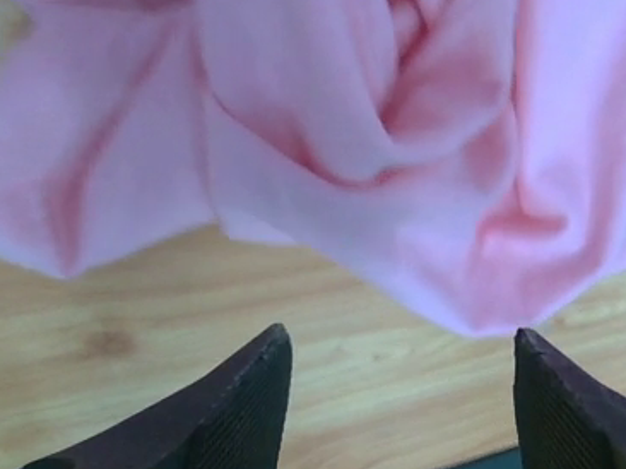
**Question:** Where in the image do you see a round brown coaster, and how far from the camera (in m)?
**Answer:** no round brown coaster in this image

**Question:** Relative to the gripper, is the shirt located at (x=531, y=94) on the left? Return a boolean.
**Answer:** false

